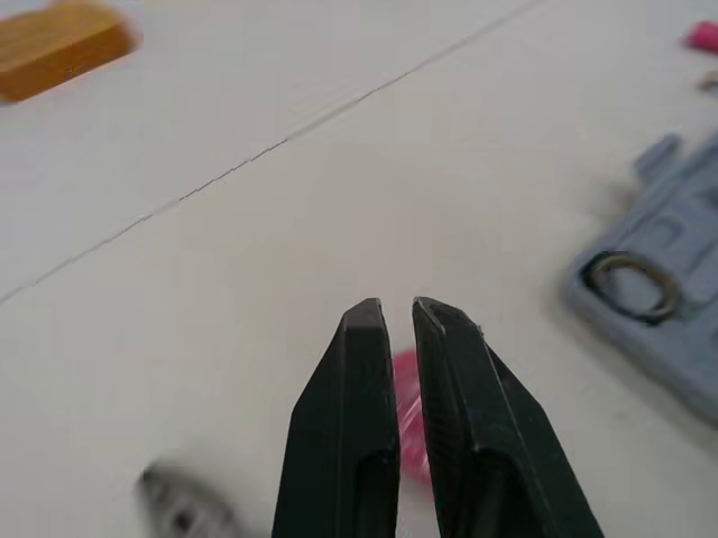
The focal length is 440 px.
- closer to camera (point (555, 333) vs point (458, 71)): point (555, 333)
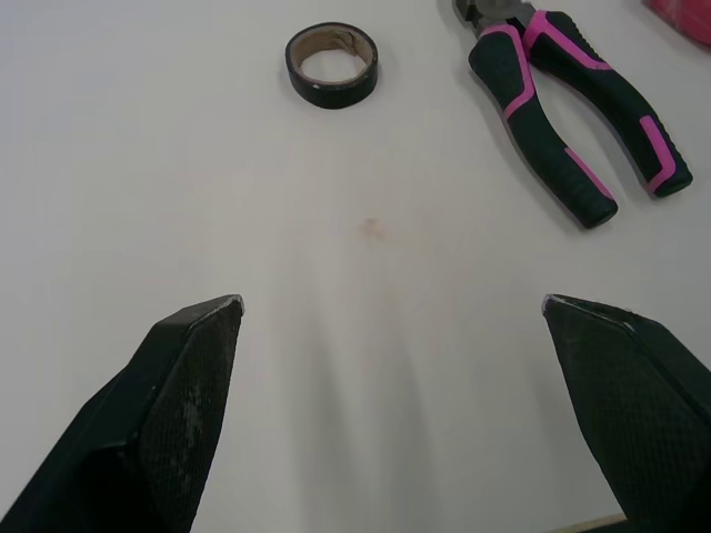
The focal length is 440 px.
- closer to camera (point (672, 479) vs point (502, 33)): point (672, 479)
